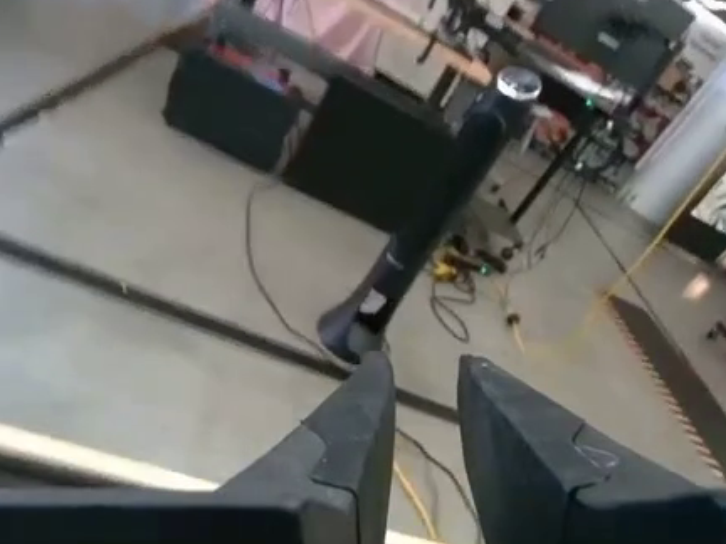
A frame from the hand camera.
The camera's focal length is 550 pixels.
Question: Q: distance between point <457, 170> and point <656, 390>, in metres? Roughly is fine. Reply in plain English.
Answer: That's roughly 2.1 metres.

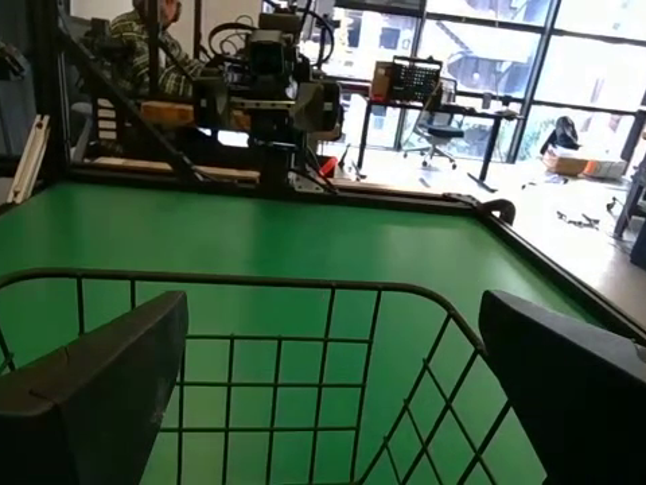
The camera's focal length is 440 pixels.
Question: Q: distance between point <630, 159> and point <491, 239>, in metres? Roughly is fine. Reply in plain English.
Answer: That's roughly 4.5 metres.

